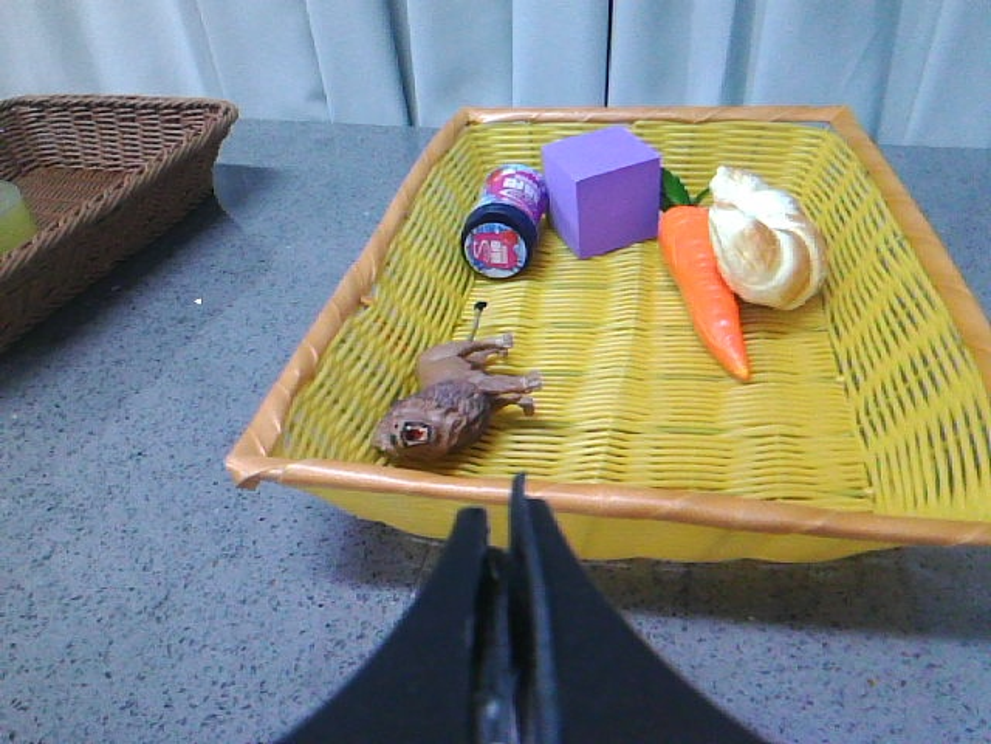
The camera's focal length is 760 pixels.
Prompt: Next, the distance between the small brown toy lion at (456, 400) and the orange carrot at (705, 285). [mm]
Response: about 176mm

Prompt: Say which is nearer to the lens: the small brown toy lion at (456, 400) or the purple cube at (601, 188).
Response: the small brown toy lion

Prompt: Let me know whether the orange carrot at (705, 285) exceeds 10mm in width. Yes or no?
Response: yes

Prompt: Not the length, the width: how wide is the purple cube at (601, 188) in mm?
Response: about 74mm

